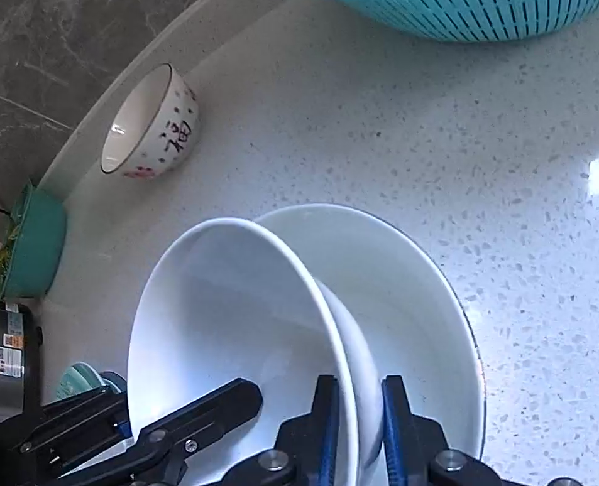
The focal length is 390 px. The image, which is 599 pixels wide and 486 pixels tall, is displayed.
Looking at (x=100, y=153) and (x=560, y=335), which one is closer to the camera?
(x=560, y=335)

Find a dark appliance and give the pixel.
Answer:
(6, 350)

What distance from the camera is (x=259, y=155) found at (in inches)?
9.72

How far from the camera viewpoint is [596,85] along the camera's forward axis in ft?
0.427

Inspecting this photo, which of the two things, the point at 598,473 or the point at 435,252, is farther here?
the point at 435,252

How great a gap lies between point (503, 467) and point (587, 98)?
0.165 m

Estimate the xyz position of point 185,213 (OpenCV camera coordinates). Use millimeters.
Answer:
(-85, -23, 281)

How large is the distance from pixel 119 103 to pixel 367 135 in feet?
1.077

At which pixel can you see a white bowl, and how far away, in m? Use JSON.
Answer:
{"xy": [227, 311], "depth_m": 0.152}

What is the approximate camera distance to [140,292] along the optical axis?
29.3 cm

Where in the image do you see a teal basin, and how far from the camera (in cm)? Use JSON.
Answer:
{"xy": [32, 249], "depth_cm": 42.0}

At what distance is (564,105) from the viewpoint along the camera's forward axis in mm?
138

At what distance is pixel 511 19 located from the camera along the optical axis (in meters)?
0.127

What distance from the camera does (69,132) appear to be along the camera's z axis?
42.4 centimetres

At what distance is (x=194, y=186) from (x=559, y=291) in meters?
0.247

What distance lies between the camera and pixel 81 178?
485 mm

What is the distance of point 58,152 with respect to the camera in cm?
44.8

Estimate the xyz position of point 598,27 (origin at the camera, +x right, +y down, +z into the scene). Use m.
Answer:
(0.149, -0.122, 0.135)

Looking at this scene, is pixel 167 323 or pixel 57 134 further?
pixel 57 134

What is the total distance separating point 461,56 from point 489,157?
0.068 m
